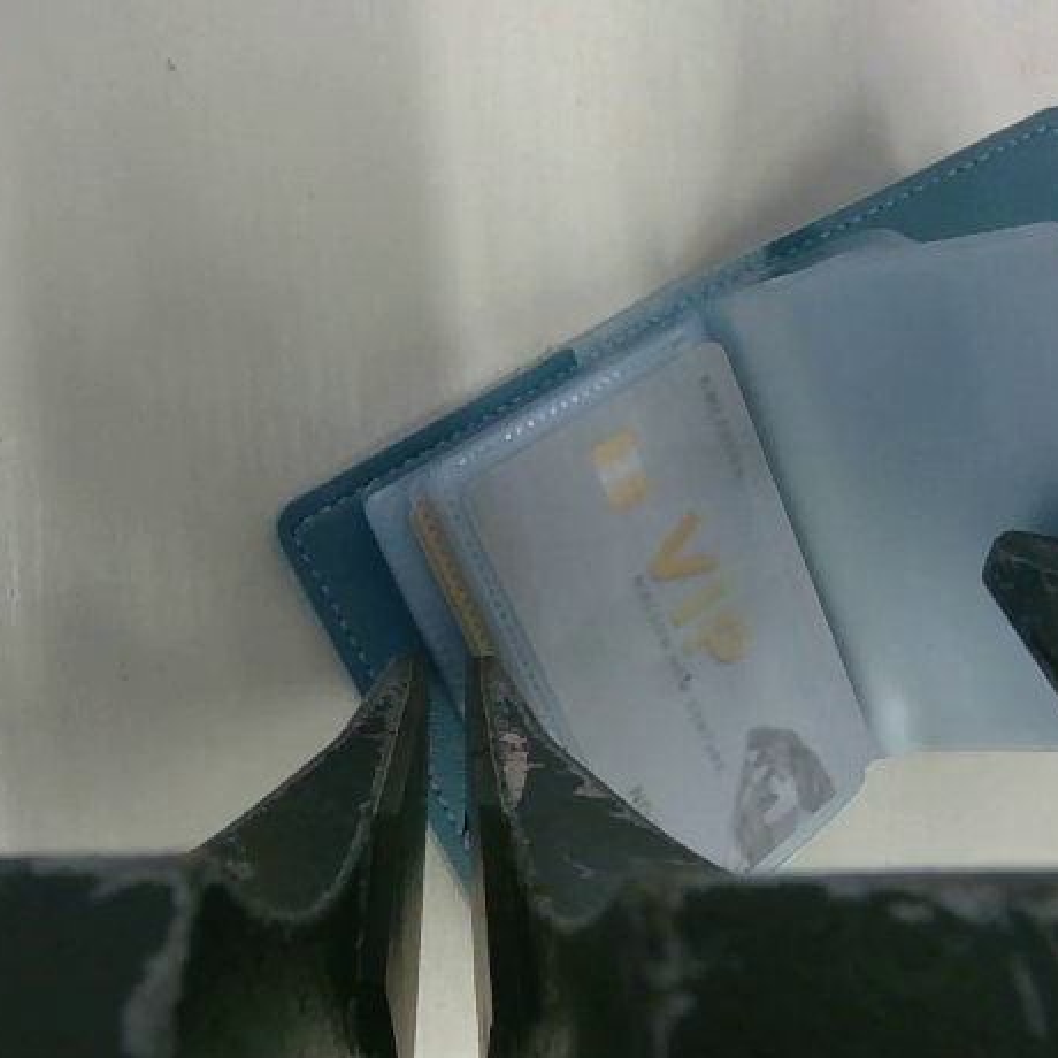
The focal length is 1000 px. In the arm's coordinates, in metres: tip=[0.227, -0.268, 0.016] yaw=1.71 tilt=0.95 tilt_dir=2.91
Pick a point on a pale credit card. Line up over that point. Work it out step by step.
Pale credit card: pixel (629, 523)
Spot straight below the gripper: (418, 671)
Gap right in the image: about 0.030 m
Gap up in the image: about 0.023 m
Image right, in the arm's axes = (cos(yaw), sin(yaw)) = (cos(1.71), sin(1.71)) = (-0.139, 0.990)
Image up, in the arm's axes = (-sin(yaw), cos(yaw)) = (-0.990, -0.139)
Move = gap right * image right + gap up * image up = 0.030 * (-0.139, 0.990) + 0.023 * (-0.990, -0.139) = (-0.027, 0.027) m
Target = tip + move = (0.227, -0.268) + (-0.027, 0.027) = (0.200, -0.241) m
Length of the move = sqrt((-0.027)^2 + 0.027^2) = 0.038 m
Lined up before moving (within 0.02 m)? 0.038 >= 0.02, so no
